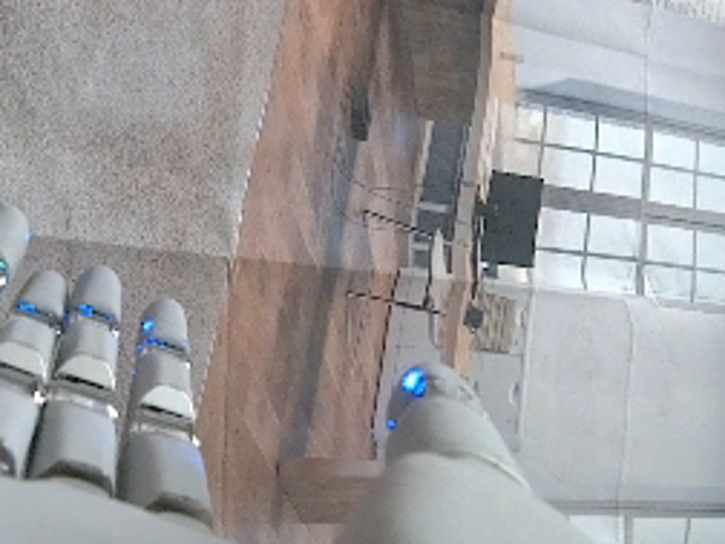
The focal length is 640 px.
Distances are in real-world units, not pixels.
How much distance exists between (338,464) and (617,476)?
29.3cm

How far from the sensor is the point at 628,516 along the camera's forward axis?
2.255 ft

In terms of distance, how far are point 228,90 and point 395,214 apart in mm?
172

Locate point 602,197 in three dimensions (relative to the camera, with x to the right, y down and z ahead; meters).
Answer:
(0.211, -0.061, 0.681)

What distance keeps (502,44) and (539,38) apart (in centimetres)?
4.0

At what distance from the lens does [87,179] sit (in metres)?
0.45

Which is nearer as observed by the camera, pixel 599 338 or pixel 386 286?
pixel 386 286

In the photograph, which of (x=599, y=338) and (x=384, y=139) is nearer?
(x=384, y=139)

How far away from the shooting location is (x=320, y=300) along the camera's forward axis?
539mm

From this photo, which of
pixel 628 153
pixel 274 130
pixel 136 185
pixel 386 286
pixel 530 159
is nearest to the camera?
pixel 136 185

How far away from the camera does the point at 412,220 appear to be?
0.58m

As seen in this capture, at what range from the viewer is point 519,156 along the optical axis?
2.091ft

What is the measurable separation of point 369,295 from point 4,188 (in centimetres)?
30.5

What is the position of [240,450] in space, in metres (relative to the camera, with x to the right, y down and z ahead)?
(-0.099, 0.133, 0.500)

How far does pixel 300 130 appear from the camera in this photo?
0.54 m

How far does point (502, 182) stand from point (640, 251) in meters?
0.17

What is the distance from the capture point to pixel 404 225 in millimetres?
579

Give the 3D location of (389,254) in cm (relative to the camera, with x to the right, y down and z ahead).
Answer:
(1.8, -1.2, 57.1)

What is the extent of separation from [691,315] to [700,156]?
14.3 centimetres

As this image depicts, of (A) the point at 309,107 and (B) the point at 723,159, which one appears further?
(B) the point at 723,159

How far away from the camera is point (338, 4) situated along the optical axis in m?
0.56

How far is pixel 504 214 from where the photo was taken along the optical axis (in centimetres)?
62.9

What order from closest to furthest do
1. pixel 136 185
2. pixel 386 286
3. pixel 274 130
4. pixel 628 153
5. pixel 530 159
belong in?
1. pixel 136 185
2. pixel 274 130
3. pixel 386 286
4. pixel 530 159
5. pixel 628 153
